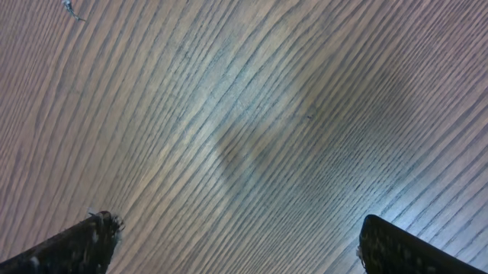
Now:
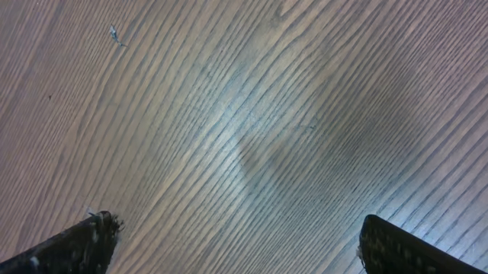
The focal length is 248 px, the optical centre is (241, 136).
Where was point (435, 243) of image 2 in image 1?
[445, 245]
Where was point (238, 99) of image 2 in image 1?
[222, 84]
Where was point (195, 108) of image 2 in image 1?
[172, 96]
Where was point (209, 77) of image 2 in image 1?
[187, 58]
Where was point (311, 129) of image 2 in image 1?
[308, 119]
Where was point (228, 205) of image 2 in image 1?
[214, 206]
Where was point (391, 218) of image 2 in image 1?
[397, 219]
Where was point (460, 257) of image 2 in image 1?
[472, 259]
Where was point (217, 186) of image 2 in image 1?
[201, 186]
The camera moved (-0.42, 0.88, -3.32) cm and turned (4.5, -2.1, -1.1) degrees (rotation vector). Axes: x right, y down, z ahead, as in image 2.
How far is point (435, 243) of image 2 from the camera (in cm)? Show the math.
In image 1: (445, 245)
Lens distortion: small
Corrected for the turn = (445, 245) rotated by (-4.5, 2.1, 1.1) degrees = (467, 278)
Disparity in y = 278 - 243 = 35 px
Pixels from centre = 278 - 136 = 142 px
Depth = (focal length × move down - pixels from centre × move ahead) / disparity = (248 × 0.88 - 142 × (-3.32)) / 35 = (218.24 - (-471.44)) / 35 = 689.68 / 35 = 19.7 cm
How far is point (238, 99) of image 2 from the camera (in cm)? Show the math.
In image 1: (222, 84)
Lens distortion: small
Corrected for the turn = (222, 84) rotated by (-4.5, 2.1, 1.1) degrees = (232, 104)
Disparity in x = 232 - 238 = -6 px, too small to triangulate
Depth ≈ 22.8 cm
